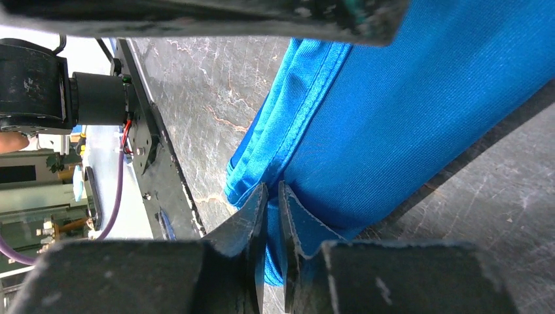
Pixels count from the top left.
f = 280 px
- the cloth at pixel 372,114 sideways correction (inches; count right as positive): +1.5
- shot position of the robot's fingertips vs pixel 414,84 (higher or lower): lower
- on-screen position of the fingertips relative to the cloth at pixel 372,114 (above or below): below
